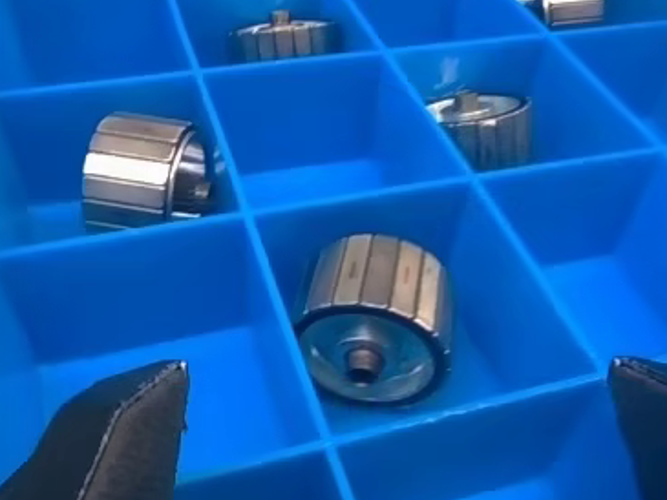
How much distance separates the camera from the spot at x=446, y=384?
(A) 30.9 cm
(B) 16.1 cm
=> B
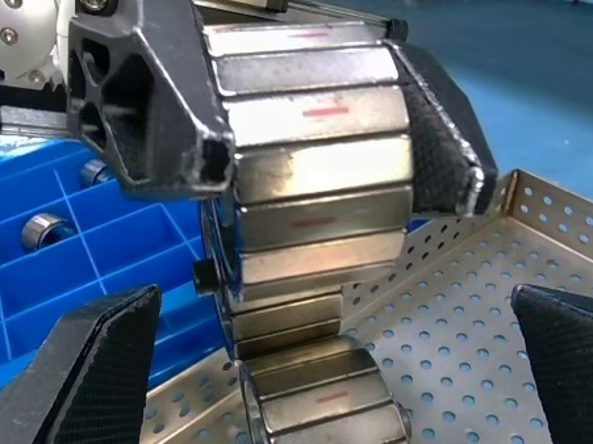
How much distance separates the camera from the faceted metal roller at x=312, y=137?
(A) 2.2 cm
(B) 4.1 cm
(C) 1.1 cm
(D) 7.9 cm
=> D
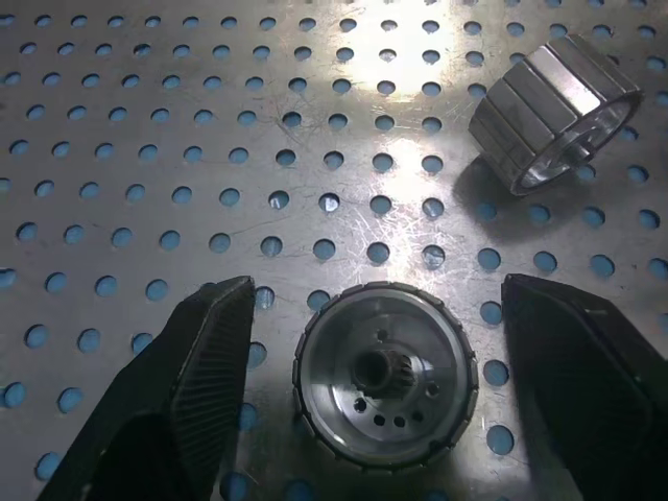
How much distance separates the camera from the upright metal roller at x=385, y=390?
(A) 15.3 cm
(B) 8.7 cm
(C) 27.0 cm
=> B
